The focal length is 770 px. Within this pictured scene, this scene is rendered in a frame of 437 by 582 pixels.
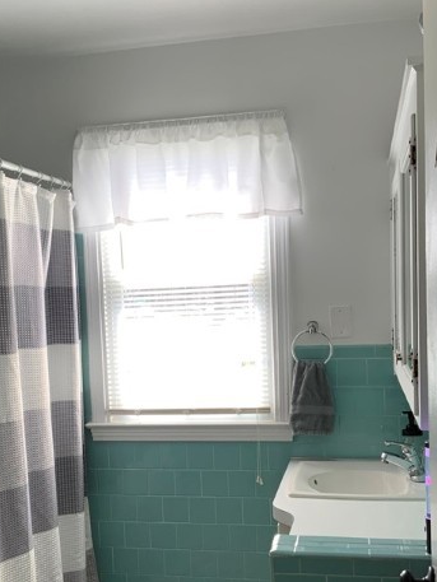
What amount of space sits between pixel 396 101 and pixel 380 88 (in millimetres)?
88

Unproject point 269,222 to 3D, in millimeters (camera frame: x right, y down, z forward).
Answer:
(221, -297, 3427)

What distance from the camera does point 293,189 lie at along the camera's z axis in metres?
3.37

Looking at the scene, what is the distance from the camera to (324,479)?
10.2 ft

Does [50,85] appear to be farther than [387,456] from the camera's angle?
Yes

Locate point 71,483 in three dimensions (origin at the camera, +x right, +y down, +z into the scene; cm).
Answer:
(-64, 84, 328)

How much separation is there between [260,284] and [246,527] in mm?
1092

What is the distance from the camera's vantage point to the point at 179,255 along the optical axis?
138 inches

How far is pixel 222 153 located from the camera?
11.2ft

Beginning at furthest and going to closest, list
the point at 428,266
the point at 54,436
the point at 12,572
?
1. the point at 54,436
2. the point at 12,572
3. the point at 428,266

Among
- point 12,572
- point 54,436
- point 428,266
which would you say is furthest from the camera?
point 54,436

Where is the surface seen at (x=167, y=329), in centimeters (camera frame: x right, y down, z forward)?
(-23, 18, 351)

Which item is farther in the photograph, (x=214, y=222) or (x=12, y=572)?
(x=214, y=222)

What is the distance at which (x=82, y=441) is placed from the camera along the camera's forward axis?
341 cm

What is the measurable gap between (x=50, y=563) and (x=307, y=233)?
175 cm

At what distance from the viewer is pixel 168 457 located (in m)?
3.48

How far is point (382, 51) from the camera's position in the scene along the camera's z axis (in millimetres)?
3354

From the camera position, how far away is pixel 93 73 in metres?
3.59

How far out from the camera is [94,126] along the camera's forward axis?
11.7 feet

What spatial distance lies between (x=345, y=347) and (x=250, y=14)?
1.42 meters

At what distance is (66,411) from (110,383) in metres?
0.32

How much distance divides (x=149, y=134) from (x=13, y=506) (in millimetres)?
1720

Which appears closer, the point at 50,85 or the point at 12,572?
the point at 12,572
